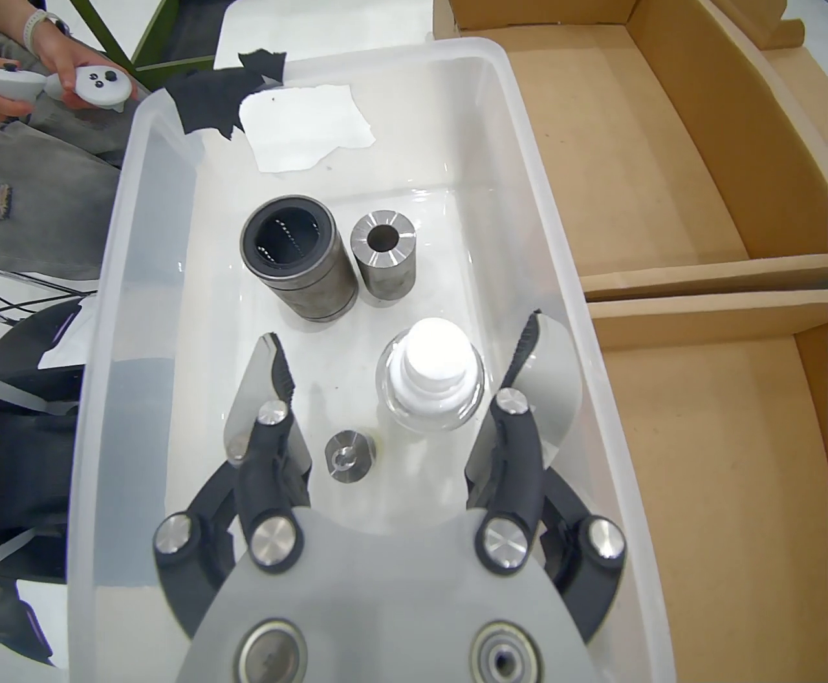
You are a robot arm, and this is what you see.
The physical width of the torn white label at [304, 132] comes out to 45 millimetres.
From the bore at [383, 237] to the torn white label at [304, 132] it is 83 millimetres.
